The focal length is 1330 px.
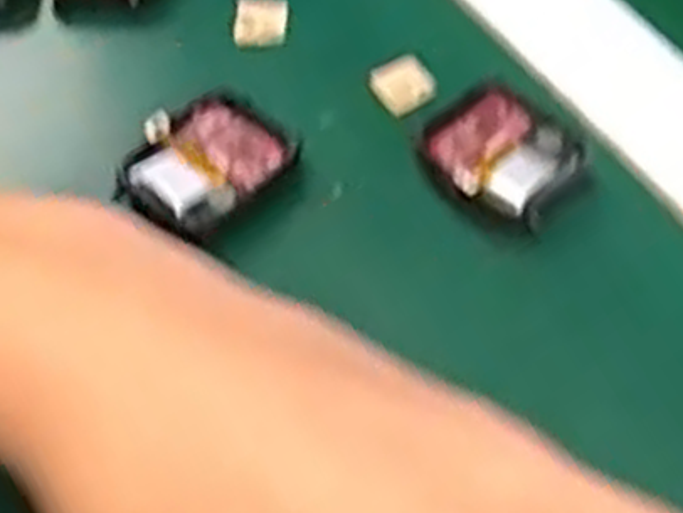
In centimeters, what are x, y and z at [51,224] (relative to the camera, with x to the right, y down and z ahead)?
(-5.8, -0.7, 27.8)

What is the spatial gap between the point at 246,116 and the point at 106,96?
0.183 feet

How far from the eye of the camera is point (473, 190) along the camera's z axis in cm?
36.4

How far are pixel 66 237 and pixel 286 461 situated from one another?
0.071 m

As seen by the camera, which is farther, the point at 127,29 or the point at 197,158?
the point at 127,29

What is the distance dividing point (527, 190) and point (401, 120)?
48 mm

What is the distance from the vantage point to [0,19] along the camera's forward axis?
0.413 meters

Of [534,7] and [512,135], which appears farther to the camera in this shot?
[534,7]

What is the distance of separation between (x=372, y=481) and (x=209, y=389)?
0.119 ft

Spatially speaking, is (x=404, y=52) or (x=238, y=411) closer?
(x=238, y=411)

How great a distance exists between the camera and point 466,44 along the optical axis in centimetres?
39.8

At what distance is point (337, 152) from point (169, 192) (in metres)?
0.052

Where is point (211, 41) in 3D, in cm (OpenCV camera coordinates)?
(-4.0, -6.7, 41.5)

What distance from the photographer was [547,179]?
14.43 inches

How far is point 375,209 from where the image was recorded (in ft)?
1.224

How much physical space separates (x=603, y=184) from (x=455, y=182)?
0.137 feet

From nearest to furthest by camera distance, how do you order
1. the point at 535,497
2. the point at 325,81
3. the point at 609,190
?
the point at 535,497 < the point at 609,190 < the point at 325,81

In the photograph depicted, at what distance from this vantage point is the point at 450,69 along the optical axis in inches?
15.61

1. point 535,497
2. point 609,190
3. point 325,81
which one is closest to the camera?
point 535,497

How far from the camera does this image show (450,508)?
232mm

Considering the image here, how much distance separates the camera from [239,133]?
1.243ft

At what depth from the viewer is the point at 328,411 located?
0.250 metres

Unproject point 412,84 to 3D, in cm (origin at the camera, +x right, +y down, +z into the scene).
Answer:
(2.2, -5.2, 39.8)
